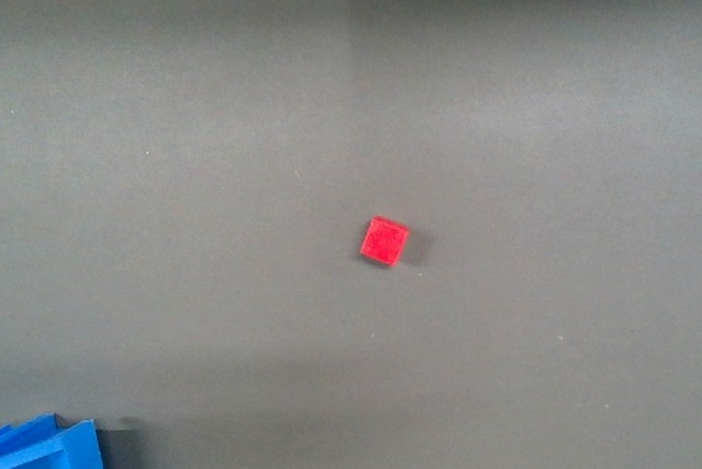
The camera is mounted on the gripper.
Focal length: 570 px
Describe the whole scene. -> The camera looks down on a mostly bare grey surface with a few tiny pale specks. A small red cube sits near the middle, casting a soft shadow. Part of a blue object with flat, angled sides shows in the bottom left corner.
how wide is the red cube at (384,240), more than 8 centimetres? -> No.
please estimate depth for the red cube at (384,240)
No need to be exact. Spell it out. -> Fifty-five centimetres.
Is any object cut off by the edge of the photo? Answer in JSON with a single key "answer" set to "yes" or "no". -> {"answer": "yes"}
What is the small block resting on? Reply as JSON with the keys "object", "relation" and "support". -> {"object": "small block", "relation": "on", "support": "plain grey surface"}
